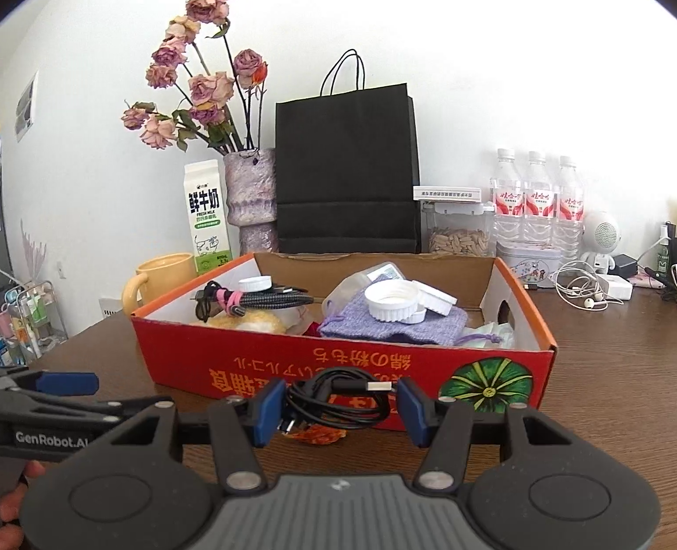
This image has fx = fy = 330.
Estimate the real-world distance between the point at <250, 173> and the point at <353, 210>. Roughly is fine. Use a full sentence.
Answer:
Between the point at <250, 173> and the point at <353, 210>, the distance is 0.21 m.
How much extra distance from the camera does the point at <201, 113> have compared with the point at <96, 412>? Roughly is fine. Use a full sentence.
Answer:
Subtracting the depth of the point at <96, 412> from that of the point at <201, 113> gives 0.39 m.
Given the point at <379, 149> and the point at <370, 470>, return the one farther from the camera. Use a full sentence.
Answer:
In this photo, of the point at <379, 149> and the point at <370, 470>, the more distant one is the point at <379, 149>.
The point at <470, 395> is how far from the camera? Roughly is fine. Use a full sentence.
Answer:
The distance between the camera and the point at <470, 395> comes out to 0.17 m.
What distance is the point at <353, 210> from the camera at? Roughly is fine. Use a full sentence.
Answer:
In this image, the depth of the point at <353, 210> is roughly 0.55 m.
